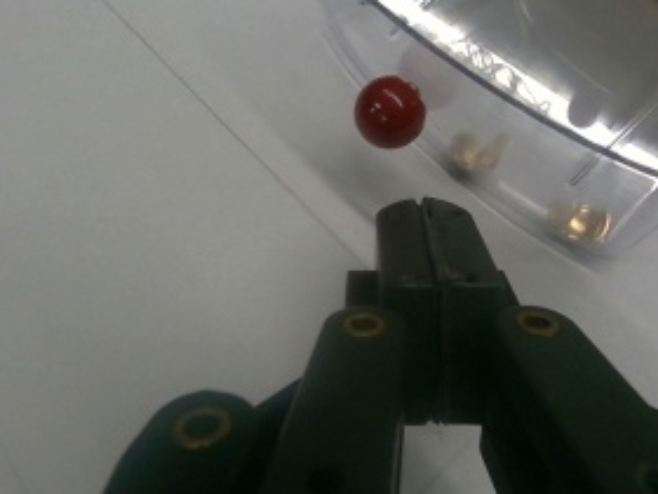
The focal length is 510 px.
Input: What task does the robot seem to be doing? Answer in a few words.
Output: Possibly reaching for a small round object
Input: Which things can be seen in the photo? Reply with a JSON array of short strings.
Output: ["black robot gripper", "shiny red ball-shaped object", "clear plastic container", "small gold-coloured pieces", "white surface"]
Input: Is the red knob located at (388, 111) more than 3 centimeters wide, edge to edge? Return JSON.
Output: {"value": false}
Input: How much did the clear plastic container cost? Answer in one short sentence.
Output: The photo doesn't show what the container cost, so I can't tell.
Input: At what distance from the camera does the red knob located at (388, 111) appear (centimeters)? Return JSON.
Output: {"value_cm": 11.8}
